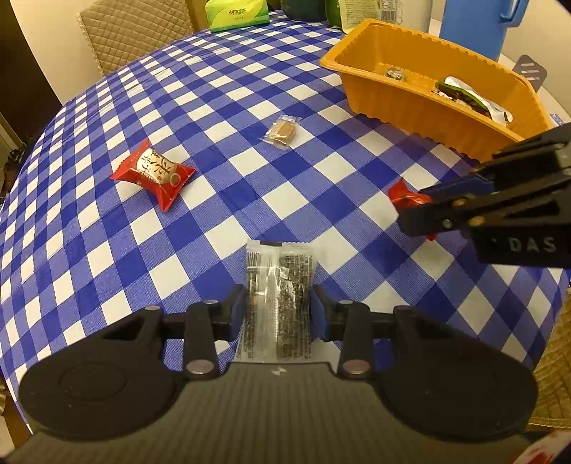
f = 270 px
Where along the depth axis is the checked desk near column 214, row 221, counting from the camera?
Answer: Maybe 21.1cm.
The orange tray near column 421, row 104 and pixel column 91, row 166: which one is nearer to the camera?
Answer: The orange tray near column 421, row 104, I think.
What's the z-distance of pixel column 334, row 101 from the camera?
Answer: The camera is 28.1cm from pixel column 334, row 101.
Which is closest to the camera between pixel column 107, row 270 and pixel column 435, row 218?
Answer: Going with pixel column 435, row 218.
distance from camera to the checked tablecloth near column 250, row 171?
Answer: I'd estimate 23.5cm.
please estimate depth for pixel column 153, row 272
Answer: The camera is 19.3cm from pixel column 153, row 272.
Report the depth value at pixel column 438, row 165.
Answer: It's about 22.3cm away.
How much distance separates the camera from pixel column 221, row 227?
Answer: Roughly 20.8cm.
